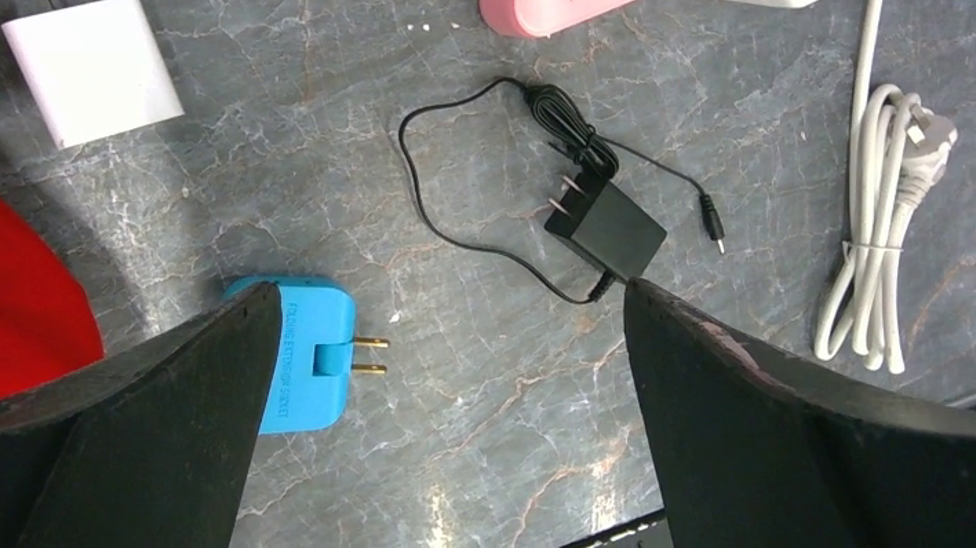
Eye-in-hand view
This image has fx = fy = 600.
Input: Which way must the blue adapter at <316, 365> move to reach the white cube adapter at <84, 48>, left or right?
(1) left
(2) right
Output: 1
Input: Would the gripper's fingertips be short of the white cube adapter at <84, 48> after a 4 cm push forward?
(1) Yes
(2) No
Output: 1
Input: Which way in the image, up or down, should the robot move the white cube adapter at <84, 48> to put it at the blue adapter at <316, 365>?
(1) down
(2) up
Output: 1
